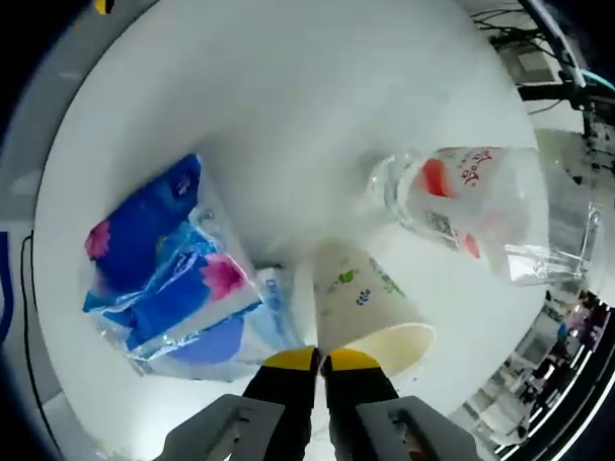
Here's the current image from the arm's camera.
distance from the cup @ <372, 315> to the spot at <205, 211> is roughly 3.7 in
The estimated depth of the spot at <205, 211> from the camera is 3.7 in.
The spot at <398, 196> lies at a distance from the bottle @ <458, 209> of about 1.9 in.
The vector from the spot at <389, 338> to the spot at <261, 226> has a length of 4.8 in.
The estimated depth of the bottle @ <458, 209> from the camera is 2.8 in.
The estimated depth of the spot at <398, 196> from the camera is 4.6 in.
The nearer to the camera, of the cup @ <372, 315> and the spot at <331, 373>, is the spot at <331, 373>.
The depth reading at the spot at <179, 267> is 3.9 in.
